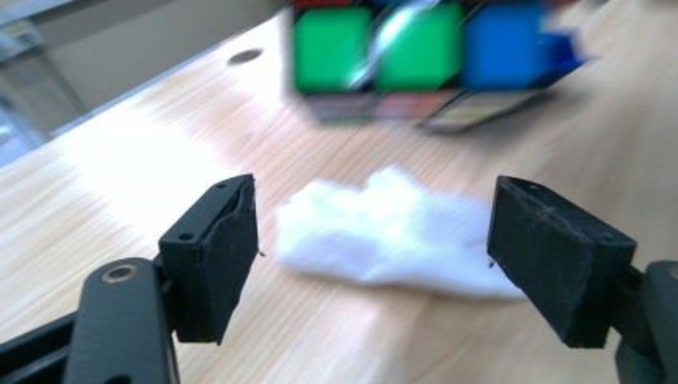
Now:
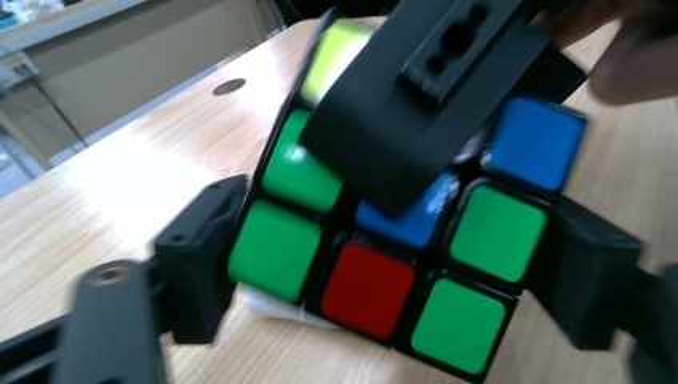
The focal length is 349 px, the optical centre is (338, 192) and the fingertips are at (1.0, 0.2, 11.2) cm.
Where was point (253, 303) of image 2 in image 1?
[288, 257]
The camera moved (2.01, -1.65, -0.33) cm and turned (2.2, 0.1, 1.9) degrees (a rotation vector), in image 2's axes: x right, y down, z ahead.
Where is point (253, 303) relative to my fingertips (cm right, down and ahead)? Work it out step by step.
Match in image 1: (288, 257)
Lens distortion: small
Without the rotation = (288, 257) rotated by (-2.2, -0.1, -1.9) degrees = (289, 273)
Parallax in x = 289 - 253 = 36 px
Pixels from centre = 289 - 338 = -49 px
Depth = (focal length · move right - pixels from centre · move ahead) / parallax = (349 · 2.01 - (-49) · (-0.33)) / 36 = (701.49 - 16.17) / 36 = 685.32 / 36 = 19.0 cm
Right of the camera = (x - centre x) · depth / focal length = (253 - 338) · 19.0 / 349 = -4.6 cm
Down from the camera = (y - centre y) · depth / focal length = (303 - 192) · 19.0 / 349 = 6.0 cm
Offset = (right, down, depth) - fingertips = (-4.6, 6.0, 19.0) - (1.0, 0.2, 11.2) = (-5.6, 5.8, 7.8) cm
Between the fingers? no
